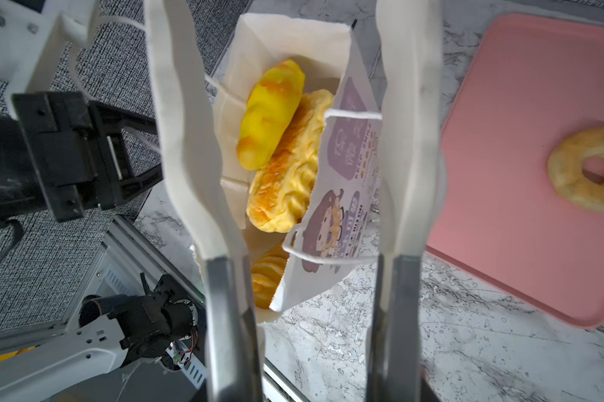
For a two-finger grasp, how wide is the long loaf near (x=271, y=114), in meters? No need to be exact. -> 0.04
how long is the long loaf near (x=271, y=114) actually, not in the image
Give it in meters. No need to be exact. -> 0.11
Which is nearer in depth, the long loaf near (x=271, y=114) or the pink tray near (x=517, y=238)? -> long loaf
